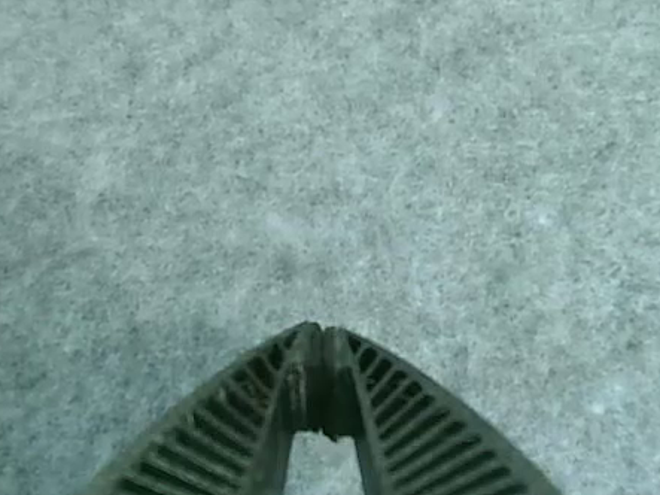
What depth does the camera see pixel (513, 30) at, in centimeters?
20.0

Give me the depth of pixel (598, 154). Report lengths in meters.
0.184

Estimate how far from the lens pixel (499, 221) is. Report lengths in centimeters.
18.0

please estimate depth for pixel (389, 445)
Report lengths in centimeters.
9.7

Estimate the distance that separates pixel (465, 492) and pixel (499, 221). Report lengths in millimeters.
106

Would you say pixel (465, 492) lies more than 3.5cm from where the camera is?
Yep.

